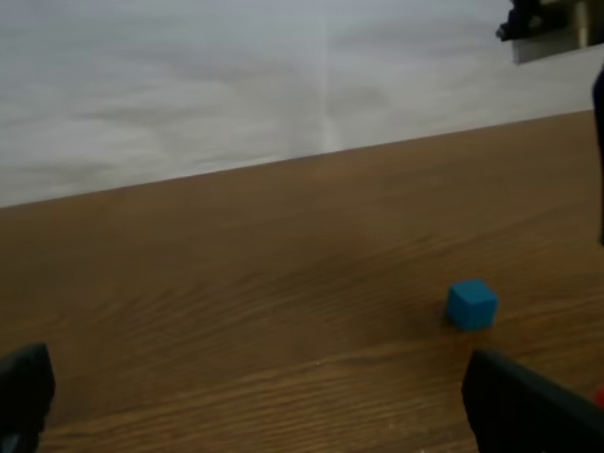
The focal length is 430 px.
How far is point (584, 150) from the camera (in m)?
0.61
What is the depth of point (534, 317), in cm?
33.8
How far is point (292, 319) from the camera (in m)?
0.36
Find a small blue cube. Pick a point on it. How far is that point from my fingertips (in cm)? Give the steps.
Where the fingertips would meet: pixel (253, 374), depth: about 9.6 cm
Small blue cube: pixel (472, 300), depth: about 32.8 cm
Forward = object depth - fingertip depth = 32.8 - 9.6 = 23.2 cm
Right of the fingertips: about 16.8 cm
Down from the fingertips: about 2.9 cm
Straight-line distance = sqrt(forward^2 + right^2 + down^2) = sqrt(23.2^2 + 16.8^2 + 2.9^2) = 28.8 cm
